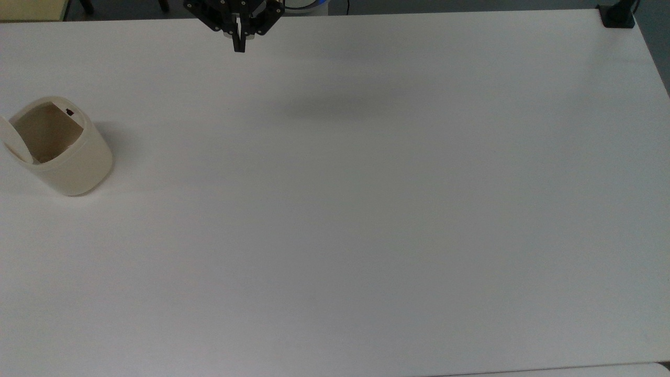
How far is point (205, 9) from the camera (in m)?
0.604
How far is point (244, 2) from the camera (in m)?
0.573
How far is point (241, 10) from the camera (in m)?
0.586
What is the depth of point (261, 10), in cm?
62.3
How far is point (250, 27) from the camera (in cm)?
63.0
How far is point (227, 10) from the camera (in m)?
0.587
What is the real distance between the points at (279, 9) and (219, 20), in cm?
9.0
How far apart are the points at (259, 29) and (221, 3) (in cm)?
6.6
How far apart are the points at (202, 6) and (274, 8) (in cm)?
9.2
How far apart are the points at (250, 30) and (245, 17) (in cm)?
3.5
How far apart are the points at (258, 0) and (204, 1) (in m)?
0.072
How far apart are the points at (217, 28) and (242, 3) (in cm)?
6.6
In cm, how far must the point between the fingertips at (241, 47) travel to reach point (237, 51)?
1.2
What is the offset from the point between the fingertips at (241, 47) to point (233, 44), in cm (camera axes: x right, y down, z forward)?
-0.8, 0.0, -1.6
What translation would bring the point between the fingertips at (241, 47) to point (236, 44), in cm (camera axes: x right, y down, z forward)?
-0.2, 0.2, -2.2
